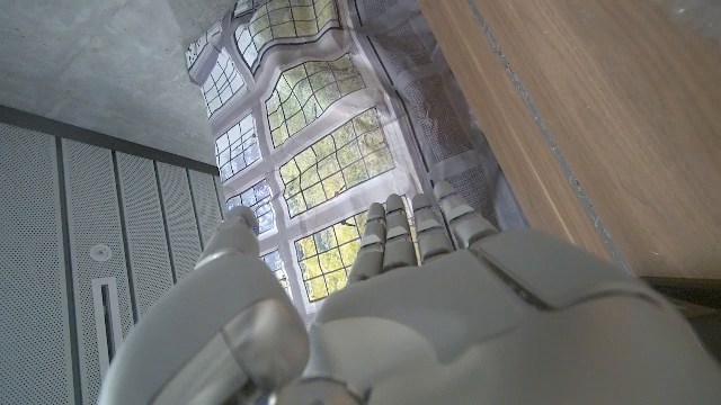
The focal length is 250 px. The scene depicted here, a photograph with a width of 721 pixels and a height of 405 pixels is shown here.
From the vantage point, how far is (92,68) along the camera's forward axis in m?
1.03

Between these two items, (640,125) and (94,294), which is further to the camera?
(94,294)

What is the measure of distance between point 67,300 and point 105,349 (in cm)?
22.5

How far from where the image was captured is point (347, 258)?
645 millimetres

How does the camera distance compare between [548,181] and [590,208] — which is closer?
[590,208]

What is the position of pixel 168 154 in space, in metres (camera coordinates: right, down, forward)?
(-1.203, -0.322, 1.616)

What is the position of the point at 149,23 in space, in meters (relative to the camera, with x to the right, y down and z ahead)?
(-0.787, -0.654, 0.959)

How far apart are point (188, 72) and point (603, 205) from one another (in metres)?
1.42

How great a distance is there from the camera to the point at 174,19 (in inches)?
38.46

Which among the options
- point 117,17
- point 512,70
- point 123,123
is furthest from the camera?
point 123,123

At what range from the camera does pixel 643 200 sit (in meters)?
0.22

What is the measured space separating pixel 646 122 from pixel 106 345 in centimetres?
159.1

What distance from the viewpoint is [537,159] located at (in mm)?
383

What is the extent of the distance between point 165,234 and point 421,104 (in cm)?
149.5

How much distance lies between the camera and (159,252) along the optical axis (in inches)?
52.59

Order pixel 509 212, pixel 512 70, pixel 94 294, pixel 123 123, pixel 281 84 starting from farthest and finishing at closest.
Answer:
pixel 123 123 → pixel 94 294 → pixel 281 84 → pixel 509 212 → pixel 512 70

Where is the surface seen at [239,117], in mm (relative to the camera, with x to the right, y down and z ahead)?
(-411, -299, 891)

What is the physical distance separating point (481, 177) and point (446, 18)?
317mm

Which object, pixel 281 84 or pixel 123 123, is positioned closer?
pixel 281 84

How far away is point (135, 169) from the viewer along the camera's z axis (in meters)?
1.40

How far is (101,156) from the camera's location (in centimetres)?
127.5

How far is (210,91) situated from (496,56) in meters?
1.03

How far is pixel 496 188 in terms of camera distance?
1.898 feet
